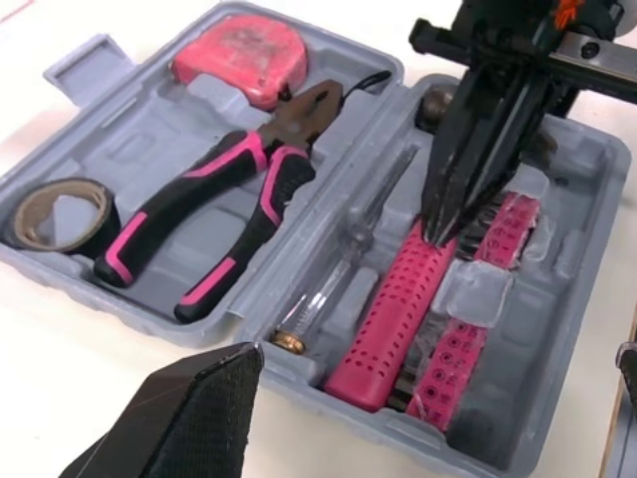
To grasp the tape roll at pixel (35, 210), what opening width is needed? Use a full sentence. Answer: The span of the tape roll at pixel (35, 210) from edge to edge is 4.2 centimetres.
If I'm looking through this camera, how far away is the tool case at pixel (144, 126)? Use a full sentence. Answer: The distance from the camera to the tool case at pixel (144, 126) is 26.1 centimetres.
